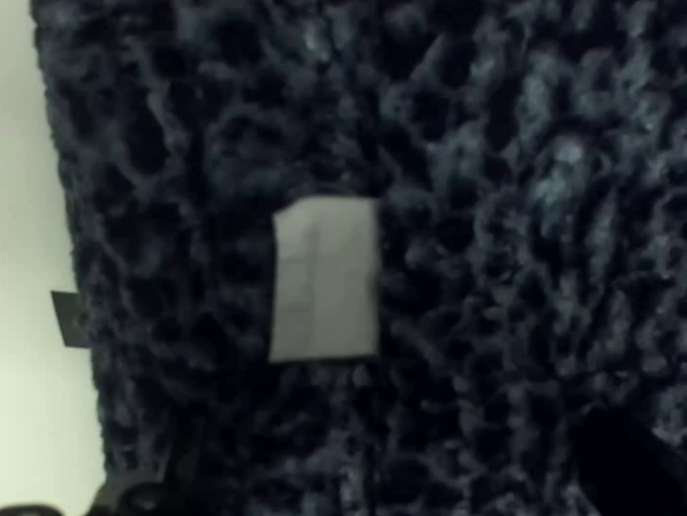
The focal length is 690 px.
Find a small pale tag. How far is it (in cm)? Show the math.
Pixel: (325, 278)
Edges: (274, 278), (378, 281)
Span in the image = sqrt((378 - 274)**2 + (281 - 278)**2) = 104 px
Physical span ~ 2.2 cm
Depth = focal length * physical span / span in the image = 690 * 2.2 / 104 = 14.6 cm
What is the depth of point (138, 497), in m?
0.115
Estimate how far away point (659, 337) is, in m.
0.156
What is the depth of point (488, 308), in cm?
14.5
